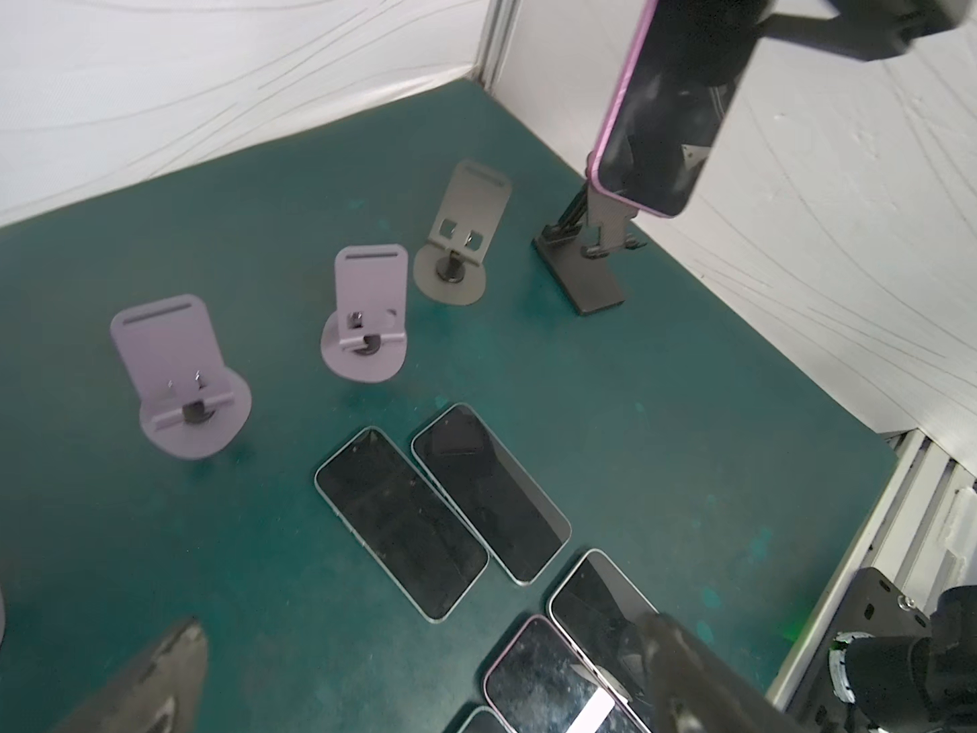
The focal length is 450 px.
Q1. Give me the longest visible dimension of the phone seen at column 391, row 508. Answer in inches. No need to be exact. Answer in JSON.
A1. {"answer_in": 6}

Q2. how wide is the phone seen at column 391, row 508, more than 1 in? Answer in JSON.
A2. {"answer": true}

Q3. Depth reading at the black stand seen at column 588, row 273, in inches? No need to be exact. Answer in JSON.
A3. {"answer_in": 21}

